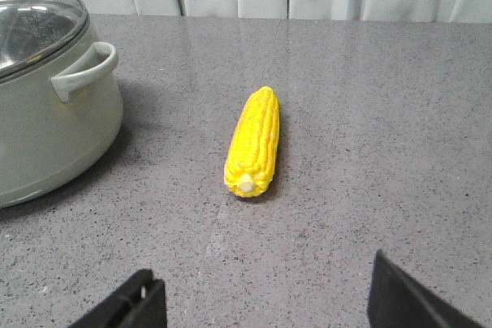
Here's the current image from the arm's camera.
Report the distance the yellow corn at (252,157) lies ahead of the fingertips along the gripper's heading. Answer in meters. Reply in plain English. The approach depth from the fingertips to the yellow corn at (252,157) is about 0.259 meters.
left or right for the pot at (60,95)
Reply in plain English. To reach the pot at (60,95), the hand has to go left.
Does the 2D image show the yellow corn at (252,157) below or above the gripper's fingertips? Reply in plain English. In the 2D image, the yellow corn at (252,157) is above the gripper's fingertips.
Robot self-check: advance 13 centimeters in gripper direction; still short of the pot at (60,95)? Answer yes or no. yes
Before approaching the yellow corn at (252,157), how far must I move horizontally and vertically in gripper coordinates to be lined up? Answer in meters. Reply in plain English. The alignment correction needed for the yellow corn at (252,157) in the gripper's own frame is 0.010 meters to the left and 0.036 meters down.
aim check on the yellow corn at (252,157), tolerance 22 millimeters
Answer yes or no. no
